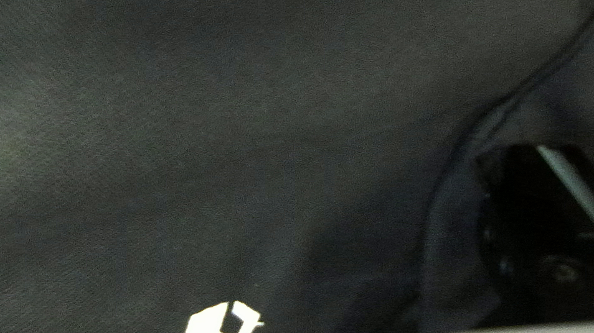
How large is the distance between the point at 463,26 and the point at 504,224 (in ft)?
0.133

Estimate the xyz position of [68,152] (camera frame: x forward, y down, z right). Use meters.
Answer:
(0.119, -0.003, -0.042)

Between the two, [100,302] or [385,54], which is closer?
[385,54]

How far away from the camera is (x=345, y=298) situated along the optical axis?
17.5 cm

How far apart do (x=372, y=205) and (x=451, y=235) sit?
2.4 cm

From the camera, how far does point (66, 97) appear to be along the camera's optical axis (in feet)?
0.370

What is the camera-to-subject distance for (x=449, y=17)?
0.128 m

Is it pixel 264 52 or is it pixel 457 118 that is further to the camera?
pixel 457 118

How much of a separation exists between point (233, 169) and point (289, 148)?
0.012 m

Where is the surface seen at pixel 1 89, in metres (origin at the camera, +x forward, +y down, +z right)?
(0.108, -0.013, -0.049)

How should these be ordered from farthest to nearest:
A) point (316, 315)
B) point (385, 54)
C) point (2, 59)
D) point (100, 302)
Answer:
point (316, 315) → point (100, 302) → point (385, 54) → point (2, 59)

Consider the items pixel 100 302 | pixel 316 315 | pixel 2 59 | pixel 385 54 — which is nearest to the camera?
pixel 2 59

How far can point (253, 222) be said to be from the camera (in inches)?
5.91

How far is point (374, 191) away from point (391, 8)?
4.8cm

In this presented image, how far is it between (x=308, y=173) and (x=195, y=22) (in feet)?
0.153

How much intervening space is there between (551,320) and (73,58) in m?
0.087

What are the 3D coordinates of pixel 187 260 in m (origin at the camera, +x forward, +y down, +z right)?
(0.151, 0.022, -0.025)

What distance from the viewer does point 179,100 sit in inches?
4.74

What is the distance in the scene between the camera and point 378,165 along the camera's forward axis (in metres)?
0.152

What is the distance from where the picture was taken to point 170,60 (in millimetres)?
116

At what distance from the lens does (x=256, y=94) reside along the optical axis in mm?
125

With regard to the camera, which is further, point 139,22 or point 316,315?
point 316,315

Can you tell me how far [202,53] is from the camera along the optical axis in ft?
0.385
